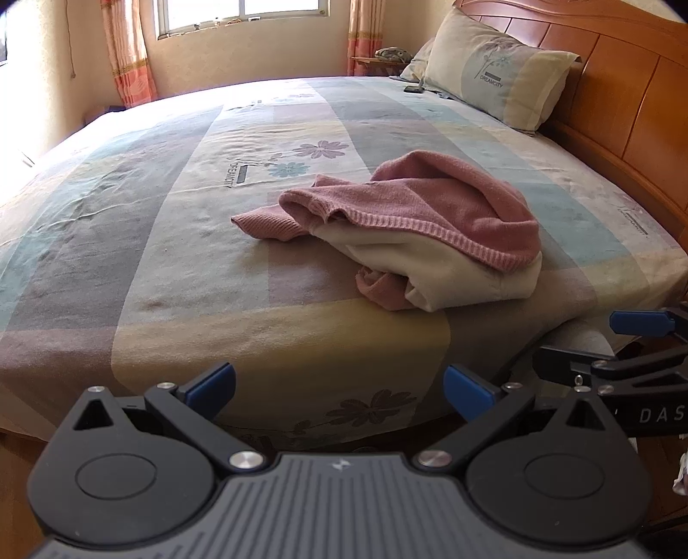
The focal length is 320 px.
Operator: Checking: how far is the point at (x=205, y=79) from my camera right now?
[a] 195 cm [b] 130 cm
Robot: [a]
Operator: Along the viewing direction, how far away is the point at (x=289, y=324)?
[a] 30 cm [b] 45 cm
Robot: [a]
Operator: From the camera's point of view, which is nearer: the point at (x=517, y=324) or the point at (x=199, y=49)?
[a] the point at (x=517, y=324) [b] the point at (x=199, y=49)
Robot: [a]
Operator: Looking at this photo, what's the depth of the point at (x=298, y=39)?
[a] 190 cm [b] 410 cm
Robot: [a]
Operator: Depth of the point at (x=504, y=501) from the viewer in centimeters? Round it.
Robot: 4 cm
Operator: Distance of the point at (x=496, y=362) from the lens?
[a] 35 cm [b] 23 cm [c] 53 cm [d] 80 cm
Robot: [a]
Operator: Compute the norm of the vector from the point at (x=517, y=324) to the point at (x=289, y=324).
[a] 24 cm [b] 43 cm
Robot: [a]
